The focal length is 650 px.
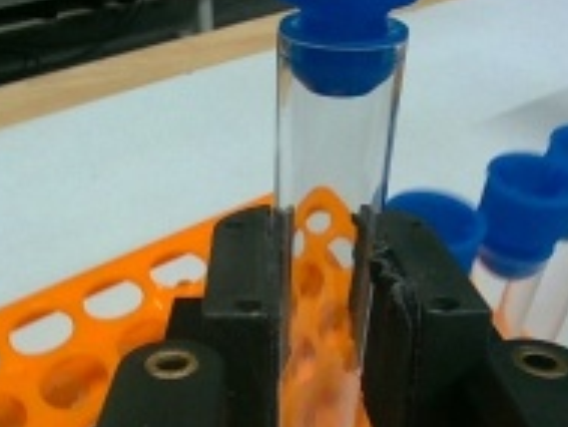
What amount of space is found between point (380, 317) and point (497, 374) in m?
0.015

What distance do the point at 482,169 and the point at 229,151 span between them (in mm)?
131

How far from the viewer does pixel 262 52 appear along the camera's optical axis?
0.452 meters

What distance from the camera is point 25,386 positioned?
164mm

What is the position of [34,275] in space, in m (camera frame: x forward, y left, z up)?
(0.269, 0.105, -0.026)

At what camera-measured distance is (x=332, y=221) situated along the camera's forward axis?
7.0cm

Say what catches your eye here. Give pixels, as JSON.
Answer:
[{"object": "clear tube", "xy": [332, 254]}]

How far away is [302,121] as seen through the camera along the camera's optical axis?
2.62 inches

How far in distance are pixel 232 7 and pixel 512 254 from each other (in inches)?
88.78

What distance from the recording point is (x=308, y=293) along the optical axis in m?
0.076

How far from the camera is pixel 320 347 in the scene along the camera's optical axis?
3.15 inches

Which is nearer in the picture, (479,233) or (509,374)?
(509,374)

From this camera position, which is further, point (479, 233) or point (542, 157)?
point (542, 157)

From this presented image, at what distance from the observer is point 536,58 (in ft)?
1.479

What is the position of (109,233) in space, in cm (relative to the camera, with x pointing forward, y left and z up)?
(29.2, 7.9, -0.9)

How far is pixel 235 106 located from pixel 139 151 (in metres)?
0.070

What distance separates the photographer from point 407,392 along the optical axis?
0.247 ft

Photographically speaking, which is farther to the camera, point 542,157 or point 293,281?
point 542,157
